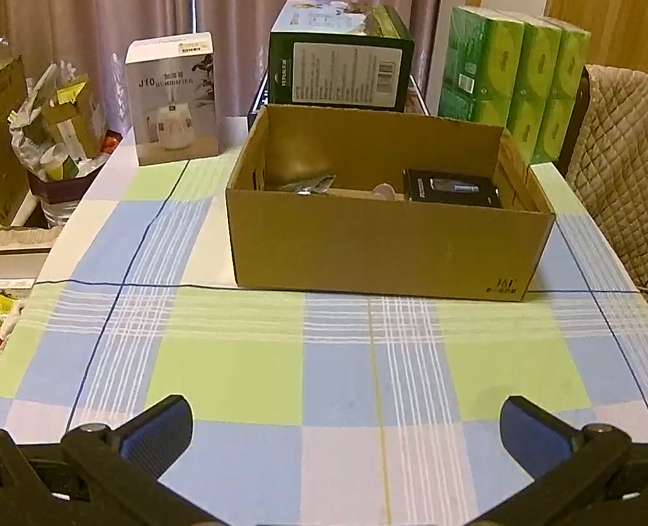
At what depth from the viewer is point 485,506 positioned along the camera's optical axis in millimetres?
337

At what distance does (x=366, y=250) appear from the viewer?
48.3 cm

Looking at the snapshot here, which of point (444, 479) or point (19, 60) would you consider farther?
point (19, 60)

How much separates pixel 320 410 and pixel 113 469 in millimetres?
352

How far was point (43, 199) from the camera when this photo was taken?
3.782 feet

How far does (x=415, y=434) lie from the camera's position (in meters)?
0.394

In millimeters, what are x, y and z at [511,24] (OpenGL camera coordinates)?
(272, 359, -594)

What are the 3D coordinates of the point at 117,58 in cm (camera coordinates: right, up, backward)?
(-78.1, 77.5, -153.1)

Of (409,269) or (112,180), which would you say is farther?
(112,180)

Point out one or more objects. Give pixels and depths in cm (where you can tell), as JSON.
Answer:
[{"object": "silvery wrapper", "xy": [306, 185]}, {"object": "black packet", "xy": [450, 187], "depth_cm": 62.2}, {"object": "checked tablecloth", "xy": [347, 385], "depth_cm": 43.5}, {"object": "dark green carton", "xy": [341, 58], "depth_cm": 61.9}, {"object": "white humidifier box", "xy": [174, 99], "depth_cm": 66.3}, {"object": "open cardboard box", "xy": [387, 253], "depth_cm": 48.5}]

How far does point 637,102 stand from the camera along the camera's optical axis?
77.3cm

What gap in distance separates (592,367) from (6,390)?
0.633 meters

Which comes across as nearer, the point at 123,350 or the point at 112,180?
the point at 123,350

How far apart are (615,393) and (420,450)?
9.26 inches

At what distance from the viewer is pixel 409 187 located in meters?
0.623

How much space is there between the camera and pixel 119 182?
68.3 centimetres

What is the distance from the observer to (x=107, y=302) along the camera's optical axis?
1.643 ft

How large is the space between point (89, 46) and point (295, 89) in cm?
134.6
